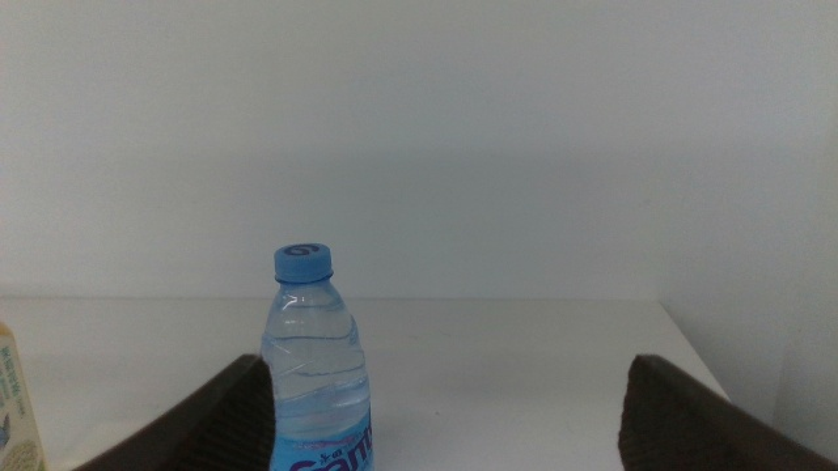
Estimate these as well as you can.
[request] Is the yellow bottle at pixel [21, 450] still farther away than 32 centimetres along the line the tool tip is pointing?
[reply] No.
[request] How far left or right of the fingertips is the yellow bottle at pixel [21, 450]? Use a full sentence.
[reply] Lining my fingers up with the yellow bottle at pixel [21, 450] takes a sideways move of 24.1 centimetres left.
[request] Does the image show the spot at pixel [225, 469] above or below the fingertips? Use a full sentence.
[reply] In the image, the spot at pixel [225, 469] is below the fingertips.
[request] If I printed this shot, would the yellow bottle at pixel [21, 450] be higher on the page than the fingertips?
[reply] No.
